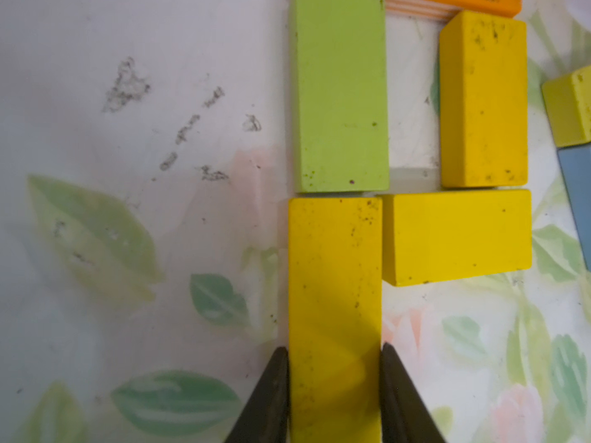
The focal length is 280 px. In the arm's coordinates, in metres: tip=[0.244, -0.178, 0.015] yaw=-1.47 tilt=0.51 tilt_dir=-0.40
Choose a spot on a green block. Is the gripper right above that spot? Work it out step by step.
Green block: pixel (339, 87)
Where the gripper would land: (336, 364)
Error right in the image ≈ 0.001 m
Error up in the image ≈ 0.085 m
Image right, in the arm's axes = (cos(yaw), sin(yaw)) = (cos(-1.47), sin(-1.47)) = (0.101, -0.995)
Image up, in the arm's axes = (-sin(yaw), cos(yaw)) = (0.995, 0.101)
Move = error right × image right + error up × image up = 0.001 × (0.101, -0.995) + 0.085 × (0.995, 0.101) = (0.085, 0.008) m
Target = tip + move = (0.244, -0.178) + (0.085, 0.008) = (0.329, -0.170) m
Distance to move = √(0.085² + 0.008²) = 0.085 m
Lined up (within 0.02 m)? 0.085 ≥ 0.02, so no
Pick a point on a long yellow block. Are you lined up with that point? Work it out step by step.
Long yellow block: pixel (335, 275)
Where the gripper would land: (336, 364)
Error right in the image ≈ -0.002 m
Error up in the image ≈ 0.031 m
Image right, in the arm's axes = (cos(yaw), sin(yaw)) = (cos(-1.47), sin(-1.47)) = (0.101, -0.995)
Image up, in the arm's axes = (-sin(yaw), cos(yaw)) = (0.995, 0.101)
Move = error right × image right + error up × image up = -0.002 × (0.101, -0.995) + 0.031 × (0.995, 0.101) = (0.031, 0.005) m
Target = tip + move = (0.244, -0.178) + (0.031, 0.005) = (0.275, -0.173) m
Distance to move = √(0.031² + 0.005²) = 0.031 m
Lined up (within 0.02 m)? 0.031 ≥ 0.02, so no
